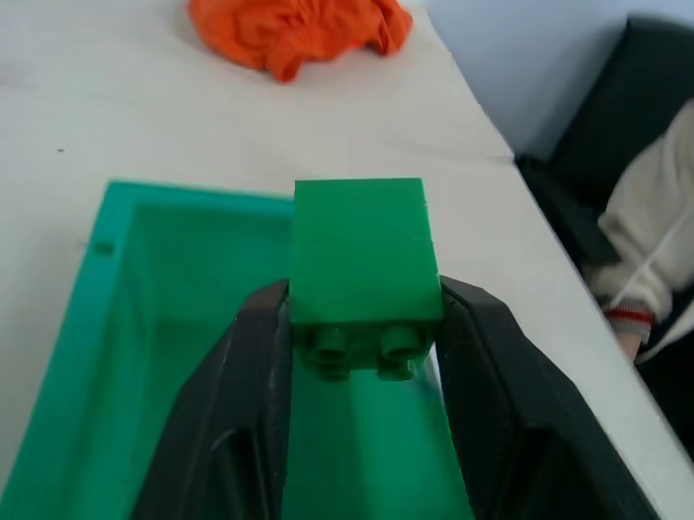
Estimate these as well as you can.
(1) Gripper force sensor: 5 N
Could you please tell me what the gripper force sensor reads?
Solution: It reads 5 N.
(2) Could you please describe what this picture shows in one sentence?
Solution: A gripper with dark fingers holds a toy brick above a plastic container on a pale table, with a crumpled orange cloth behind and part of a person at the right.
(3) Work out how far the spot at <345, 322> is from the camera's viewpoint. Give it in mm. Answer in a sentence.
Solution: It's roughly 86 mm from the lens.
(4) How far apart are the spot at <447, 407> and the bin located at <97, 356> in real space, point to point (mm)? Answer in a sentence.
Solution: That's roughly 104 mm.
(5) Depth to the spot at <39, 470>, please. Give it in mm. Answer in a sentence.
Solution: Its depth is about 106 mm.
(6) Which sits in front relative to the camera, the block located at <364, 265> or the bin located at <97, 356>? Answer in a sentence.
Solution: The block is the nearer one.
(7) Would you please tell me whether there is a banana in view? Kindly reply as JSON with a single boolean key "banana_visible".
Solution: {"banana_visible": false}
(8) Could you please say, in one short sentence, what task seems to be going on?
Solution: The gripper seems to be moving a toy brick into or out of a container.
